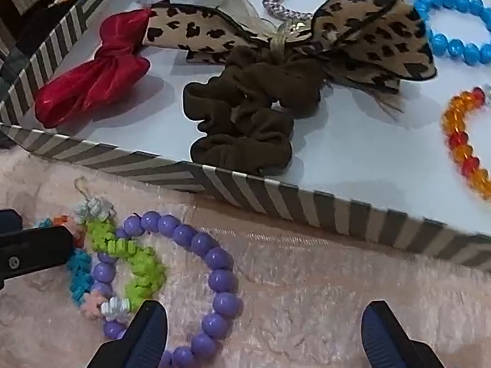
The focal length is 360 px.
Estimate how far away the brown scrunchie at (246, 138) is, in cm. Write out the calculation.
True size ≈ 4.6 cm
Edges: (183, 93), (293, 118)
Size in the image = √((293 − 183)² + (118 − 93)²) = 113 px
Distance from the camera = focal length × true size / size in the image = 360 × 4.6 / 113 = 14.7 cm
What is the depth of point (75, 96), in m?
0.168
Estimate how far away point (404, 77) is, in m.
0.136
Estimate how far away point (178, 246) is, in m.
0.149
